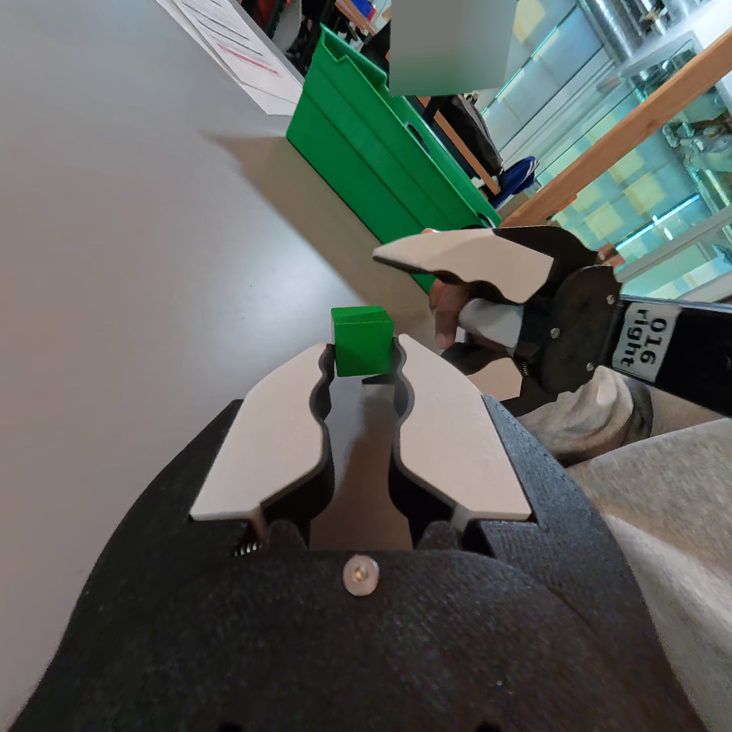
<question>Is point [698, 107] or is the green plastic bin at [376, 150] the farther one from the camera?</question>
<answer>point [698, 107]</answer>
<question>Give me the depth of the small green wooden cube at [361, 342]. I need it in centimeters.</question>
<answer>13.2cm</answer>
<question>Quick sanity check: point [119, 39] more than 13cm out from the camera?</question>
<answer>yes</answer>
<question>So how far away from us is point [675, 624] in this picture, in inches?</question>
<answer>6.6in</answer>
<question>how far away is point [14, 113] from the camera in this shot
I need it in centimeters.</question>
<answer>15.8cm</answer>
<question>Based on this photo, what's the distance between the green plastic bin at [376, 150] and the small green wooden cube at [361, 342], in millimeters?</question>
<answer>297mm</answer>
